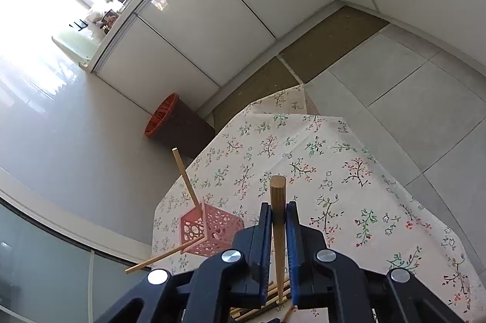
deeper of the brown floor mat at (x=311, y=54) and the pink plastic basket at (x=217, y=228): The brown floor mat
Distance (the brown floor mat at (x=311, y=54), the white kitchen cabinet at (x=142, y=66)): 869 mm
